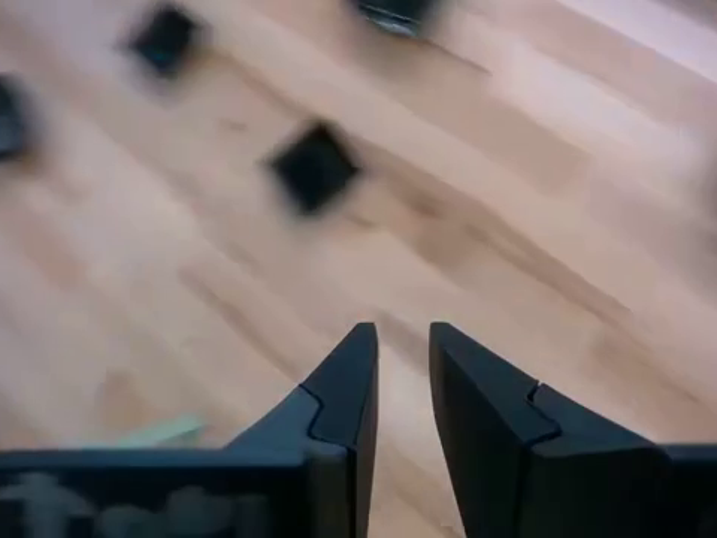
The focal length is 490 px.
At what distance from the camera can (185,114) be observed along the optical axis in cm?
42.9

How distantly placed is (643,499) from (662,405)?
1.062 feet

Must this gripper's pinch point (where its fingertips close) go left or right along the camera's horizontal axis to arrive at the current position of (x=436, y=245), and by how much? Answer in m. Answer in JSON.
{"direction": "right", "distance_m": 0.045}

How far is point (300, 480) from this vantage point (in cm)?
3.5

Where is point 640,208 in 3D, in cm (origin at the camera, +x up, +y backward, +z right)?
(4.1, -32.8, 19.3)

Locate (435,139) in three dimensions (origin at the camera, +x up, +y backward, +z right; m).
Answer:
(0.099, -0.370, 0.059)

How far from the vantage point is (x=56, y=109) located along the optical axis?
46.7 centimetres

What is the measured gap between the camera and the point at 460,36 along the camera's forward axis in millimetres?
377

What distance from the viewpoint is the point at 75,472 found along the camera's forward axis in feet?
0.11

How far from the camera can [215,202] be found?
409 millimetres

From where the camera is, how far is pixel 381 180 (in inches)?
14.81

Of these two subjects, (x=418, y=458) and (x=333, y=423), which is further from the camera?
(x=418, y=458)

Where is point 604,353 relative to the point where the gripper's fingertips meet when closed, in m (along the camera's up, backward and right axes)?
(-0.039, -0.212, 0.151)

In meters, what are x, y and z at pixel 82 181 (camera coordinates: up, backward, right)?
(0.080, -0.446, -0.251)

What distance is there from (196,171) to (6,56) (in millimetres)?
265

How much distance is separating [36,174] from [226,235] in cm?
21.3

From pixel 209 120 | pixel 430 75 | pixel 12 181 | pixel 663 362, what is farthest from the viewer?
pixel 12 181

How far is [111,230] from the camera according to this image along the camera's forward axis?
431mm

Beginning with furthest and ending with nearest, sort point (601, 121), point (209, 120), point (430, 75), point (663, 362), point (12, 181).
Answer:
point (12, 181) → point (209, 120) → point (430, 75) → point (601, 121) → point (663, 362)

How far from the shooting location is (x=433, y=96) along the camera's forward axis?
1.232 ft

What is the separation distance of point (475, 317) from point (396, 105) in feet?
0.58

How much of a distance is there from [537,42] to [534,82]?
0.03 m

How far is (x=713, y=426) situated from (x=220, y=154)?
0.41 meters

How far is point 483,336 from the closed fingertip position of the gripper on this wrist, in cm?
24.6

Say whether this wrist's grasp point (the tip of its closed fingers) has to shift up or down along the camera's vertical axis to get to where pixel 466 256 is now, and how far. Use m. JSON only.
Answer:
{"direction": "up", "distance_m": 0.027}

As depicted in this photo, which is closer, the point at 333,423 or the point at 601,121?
the point at 333,423

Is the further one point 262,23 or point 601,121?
point 262,23
